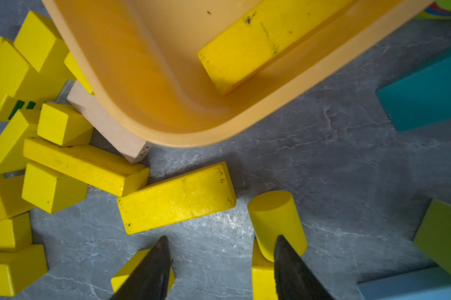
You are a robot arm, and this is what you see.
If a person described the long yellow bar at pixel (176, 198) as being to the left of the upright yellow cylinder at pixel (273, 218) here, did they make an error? No
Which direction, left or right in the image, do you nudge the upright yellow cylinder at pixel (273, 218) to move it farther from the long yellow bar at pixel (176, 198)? Right
